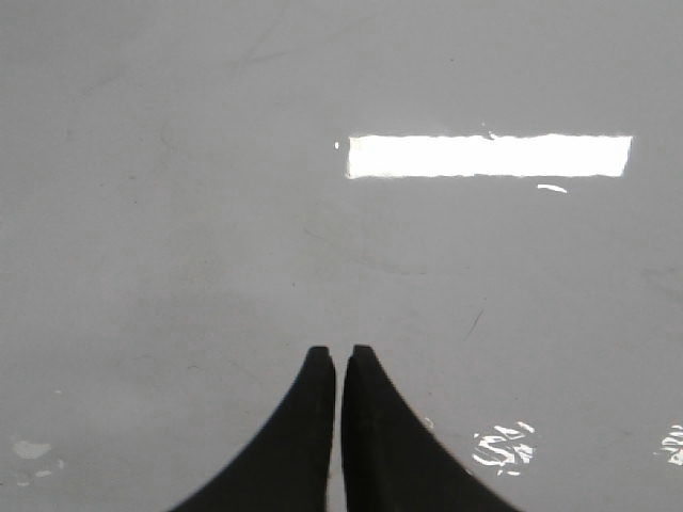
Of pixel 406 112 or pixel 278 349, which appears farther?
pixel 406 112

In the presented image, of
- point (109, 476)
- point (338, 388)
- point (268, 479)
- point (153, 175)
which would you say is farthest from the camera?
point (153, 175)

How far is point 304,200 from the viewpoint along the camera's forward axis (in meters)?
0.26

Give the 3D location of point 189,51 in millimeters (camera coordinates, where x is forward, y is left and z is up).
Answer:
(282, 81, 97)

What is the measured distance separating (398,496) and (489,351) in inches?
7.47

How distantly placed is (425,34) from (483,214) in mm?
107

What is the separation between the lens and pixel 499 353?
24.2 centimetres

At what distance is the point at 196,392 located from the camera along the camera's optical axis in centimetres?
23.5

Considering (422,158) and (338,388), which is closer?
(338,388)

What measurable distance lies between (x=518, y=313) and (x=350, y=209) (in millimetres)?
93

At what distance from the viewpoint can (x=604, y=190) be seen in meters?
0.27

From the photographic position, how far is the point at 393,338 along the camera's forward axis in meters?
0.24

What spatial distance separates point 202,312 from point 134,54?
0.468ft

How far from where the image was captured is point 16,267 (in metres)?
0.25

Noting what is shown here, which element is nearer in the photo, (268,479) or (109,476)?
(268,479)

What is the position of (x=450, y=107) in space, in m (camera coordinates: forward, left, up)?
(0.278, -0.057, 0.067)

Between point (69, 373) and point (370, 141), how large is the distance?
6.99 inches

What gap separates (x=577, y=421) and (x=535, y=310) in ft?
0.17

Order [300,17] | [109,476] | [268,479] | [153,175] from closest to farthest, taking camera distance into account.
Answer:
[268,479], [109,476], [153,175], [300,17]

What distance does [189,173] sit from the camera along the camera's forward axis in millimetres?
262

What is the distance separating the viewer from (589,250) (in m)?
0.26

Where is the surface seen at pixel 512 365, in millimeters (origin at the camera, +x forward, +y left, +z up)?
(241, -78, -59)

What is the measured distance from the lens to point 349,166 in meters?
0.27
